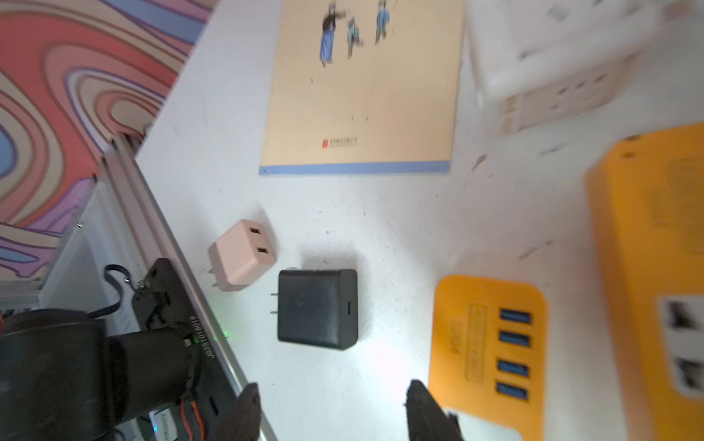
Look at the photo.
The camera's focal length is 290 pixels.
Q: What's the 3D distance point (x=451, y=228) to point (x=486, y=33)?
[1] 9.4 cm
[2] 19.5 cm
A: 1
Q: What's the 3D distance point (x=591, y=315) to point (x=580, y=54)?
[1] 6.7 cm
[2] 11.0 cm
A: 2
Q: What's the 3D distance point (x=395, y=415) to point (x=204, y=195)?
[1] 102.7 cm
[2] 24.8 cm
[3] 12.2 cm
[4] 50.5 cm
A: 2
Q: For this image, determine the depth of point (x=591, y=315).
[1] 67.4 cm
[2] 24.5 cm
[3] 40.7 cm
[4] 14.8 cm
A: 4
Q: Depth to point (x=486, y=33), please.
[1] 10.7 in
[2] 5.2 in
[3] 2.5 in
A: 2
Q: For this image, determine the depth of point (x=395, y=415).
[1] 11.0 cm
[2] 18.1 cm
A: 2
